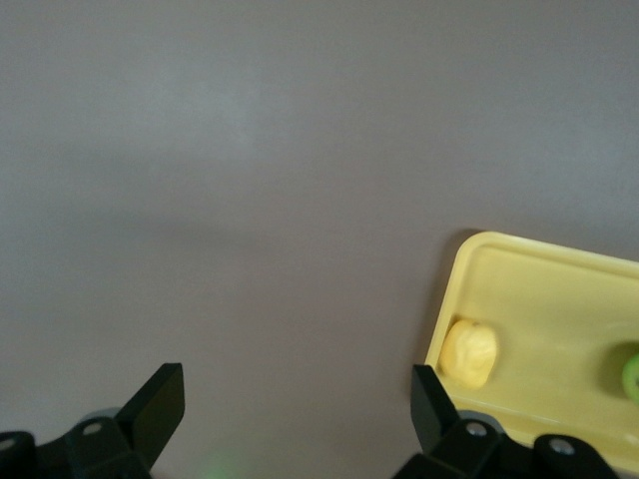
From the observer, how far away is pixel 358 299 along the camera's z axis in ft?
1.738

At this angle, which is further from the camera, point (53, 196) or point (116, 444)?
point (53, 196)

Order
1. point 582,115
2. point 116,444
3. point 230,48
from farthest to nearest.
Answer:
point 230,48 → point 582,115 → point 116,444

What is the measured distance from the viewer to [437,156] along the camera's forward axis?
1.562 feet

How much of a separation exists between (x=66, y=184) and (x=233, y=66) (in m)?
0.309

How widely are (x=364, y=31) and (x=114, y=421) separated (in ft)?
1.569

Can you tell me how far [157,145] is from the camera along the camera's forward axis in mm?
533

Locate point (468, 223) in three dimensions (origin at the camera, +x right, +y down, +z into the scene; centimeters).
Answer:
(18.4, -2.6, 48.6)

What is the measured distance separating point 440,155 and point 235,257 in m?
0.307

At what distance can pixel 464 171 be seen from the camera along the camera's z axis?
474mm

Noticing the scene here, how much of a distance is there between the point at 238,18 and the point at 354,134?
0.206m

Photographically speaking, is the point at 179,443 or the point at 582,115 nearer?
the point at 582,115

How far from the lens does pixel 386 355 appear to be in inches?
21.21

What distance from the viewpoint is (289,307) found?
548mm

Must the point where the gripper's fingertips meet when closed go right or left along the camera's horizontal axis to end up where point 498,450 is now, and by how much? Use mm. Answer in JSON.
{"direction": "right", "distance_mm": 56}

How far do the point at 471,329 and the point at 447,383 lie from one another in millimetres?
104

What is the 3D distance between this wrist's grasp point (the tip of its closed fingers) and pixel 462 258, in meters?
0.360

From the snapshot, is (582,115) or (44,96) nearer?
(582,115)

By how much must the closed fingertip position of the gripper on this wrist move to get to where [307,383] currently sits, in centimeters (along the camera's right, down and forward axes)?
(-1.2, 14.3, 40.2)

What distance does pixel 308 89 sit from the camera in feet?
1.591

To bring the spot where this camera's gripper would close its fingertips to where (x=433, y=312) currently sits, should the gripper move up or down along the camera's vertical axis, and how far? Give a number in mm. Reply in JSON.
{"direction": "down", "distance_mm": 30}

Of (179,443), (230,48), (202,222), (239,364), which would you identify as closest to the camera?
(230,48)

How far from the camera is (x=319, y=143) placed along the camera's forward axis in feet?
1.630

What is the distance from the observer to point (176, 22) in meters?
0.495

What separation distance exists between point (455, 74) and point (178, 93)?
355 mm

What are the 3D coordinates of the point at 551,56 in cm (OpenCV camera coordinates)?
(25.9, -21.2, 43.4)

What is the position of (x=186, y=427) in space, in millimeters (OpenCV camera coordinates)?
(-219, 296, 619)
